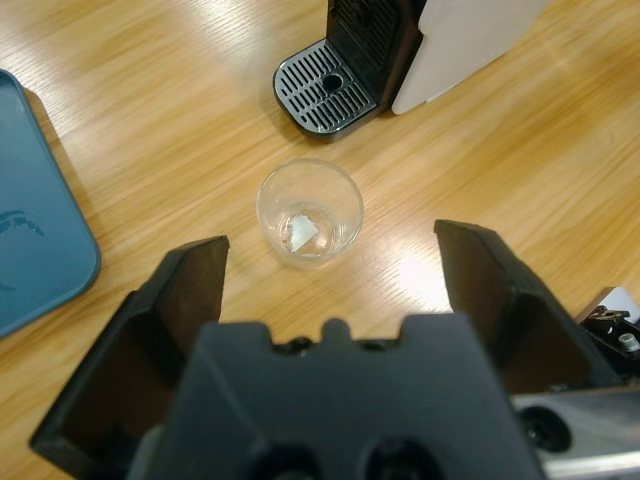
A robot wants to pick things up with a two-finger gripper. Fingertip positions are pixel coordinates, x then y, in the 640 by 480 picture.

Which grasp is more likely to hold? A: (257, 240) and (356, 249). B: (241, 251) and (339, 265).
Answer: A

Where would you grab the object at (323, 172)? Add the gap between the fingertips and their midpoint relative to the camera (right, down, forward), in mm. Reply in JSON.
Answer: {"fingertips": [[311, 216], [321, 149]], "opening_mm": 58, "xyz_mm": [-8, -63, 242]}

